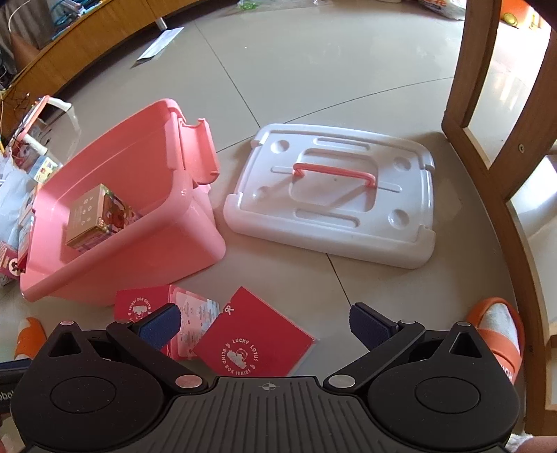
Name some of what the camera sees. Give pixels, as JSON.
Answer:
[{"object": "wooden chair leg", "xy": [529, 125]}]

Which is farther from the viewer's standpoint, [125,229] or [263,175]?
[263,175]

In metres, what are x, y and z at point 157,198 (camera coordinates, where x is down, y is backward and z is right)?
(-0.076, -0.407, -0.180)

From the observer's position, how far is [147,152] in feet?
1.069

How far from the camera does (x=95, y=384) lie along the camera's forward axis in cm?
4.8

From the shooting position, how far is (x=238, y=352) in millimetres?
186

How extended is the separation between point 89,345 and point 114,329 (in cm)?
1.6

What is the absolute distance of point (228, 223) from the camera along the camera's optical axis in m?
0.353

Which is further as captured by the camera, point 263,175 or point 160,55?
point 160,55

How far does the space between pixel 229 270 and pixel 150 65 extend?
864mm

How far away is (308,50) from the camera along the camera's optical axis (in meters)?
0.514

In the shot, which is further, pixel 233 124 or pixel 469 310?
pixel 233 124

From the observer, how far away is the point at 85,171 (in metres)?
0.310

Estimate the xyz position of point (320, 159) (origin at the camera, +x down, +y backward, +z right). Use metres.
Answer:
(-0.120, -0.354, 0.080)

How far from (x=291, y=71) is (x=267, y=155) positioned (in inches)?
10.86

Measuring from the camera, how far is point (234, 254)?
13.61 inches

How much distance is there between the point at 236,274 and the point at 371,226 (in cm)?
18.1

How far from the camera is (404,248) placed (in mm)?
274
